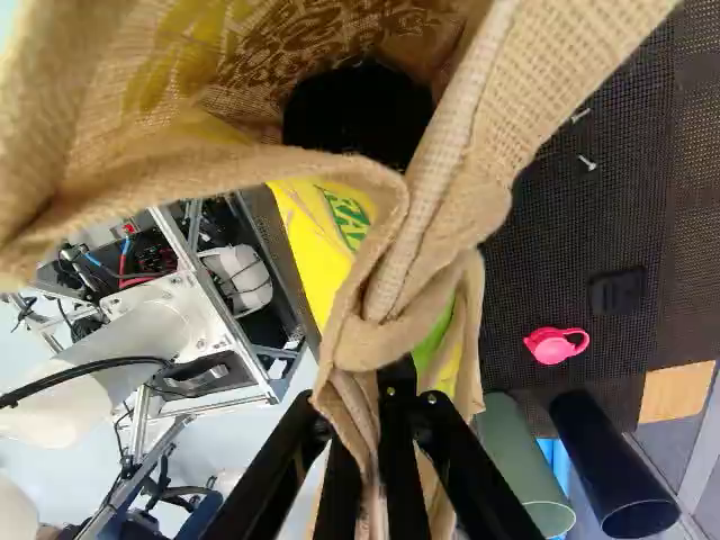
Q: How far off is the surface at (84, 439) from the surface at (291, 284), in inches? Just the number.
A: 97.4
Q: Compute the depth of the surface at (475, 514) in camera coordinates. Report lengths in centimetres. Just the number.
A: 8.8
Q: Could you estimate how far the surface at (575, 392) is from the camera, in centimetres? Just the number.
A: 43.7
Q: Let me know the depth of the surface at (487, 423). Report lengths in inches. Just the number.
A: 16.4
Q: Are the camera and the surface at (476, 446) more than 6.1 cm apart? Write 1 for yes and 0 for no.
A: 1
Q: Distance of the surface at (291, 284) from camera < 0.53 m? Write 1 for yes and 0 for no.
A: 1
